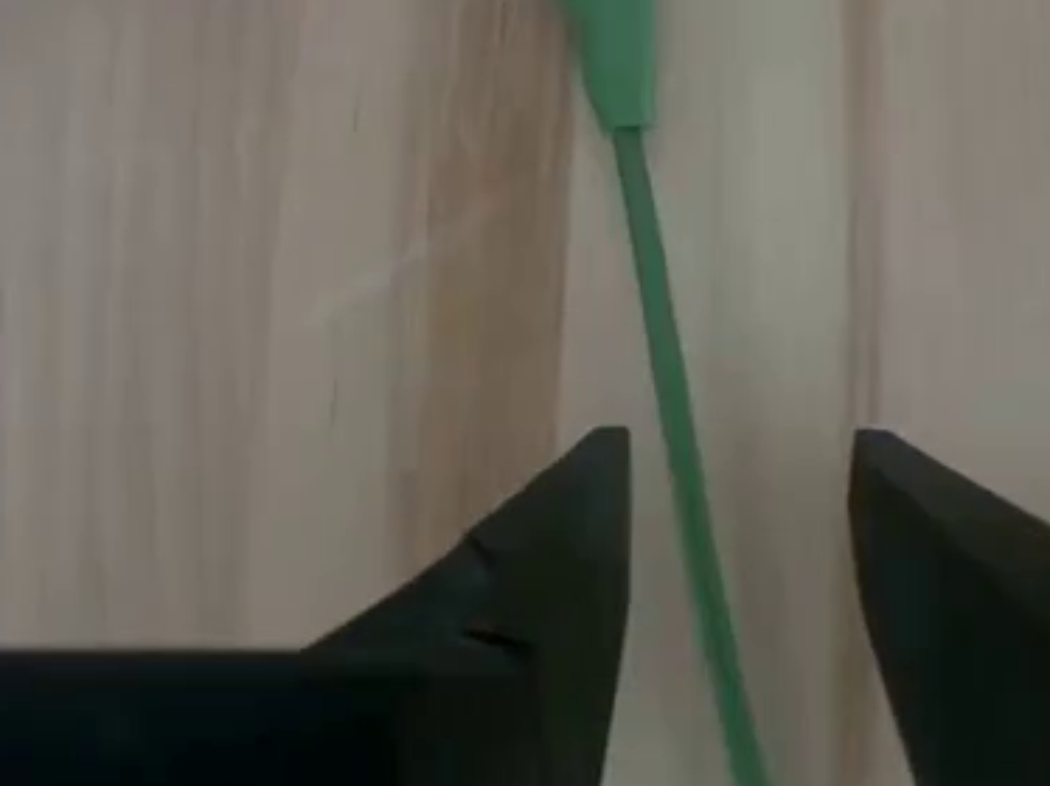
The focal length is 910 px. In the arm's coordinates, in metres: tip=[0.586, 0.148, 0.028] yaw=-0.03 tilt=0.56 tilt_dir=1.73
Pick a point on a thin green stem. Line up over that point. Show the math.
Thin green stem: at (655, 301)
Where the gripper would land: (753, 462)
Gap right in the picture ≈ -0.015 m
Gap up in the picture ≈ 0.023 m
Picture right, in the arm's axes = (cos(yaw), sin(yaw)) = (cos(-0.03), sin(-0.03)) = (1.000, -0.030)
Picture up, in the arm's axes = (-sin(yaw), cos(yaw)) = (0.030, 1.000)
Move = gap right × picture right + gap up × picture up = -0.015 × (1.000, -0.030) + 0.023 × (0.030, 1.000) = (-0.014, 0.023) m
Goal = tip + move = (0.586, 0.148) + (-0.014, 0.023) = (0.572, 0.171) m
Length of the move = √((-0.014)² + 0.023²) = 0.027 m
Lined up to begin with (within 0.02 m)? 0.027 ≥ 0.02, so no
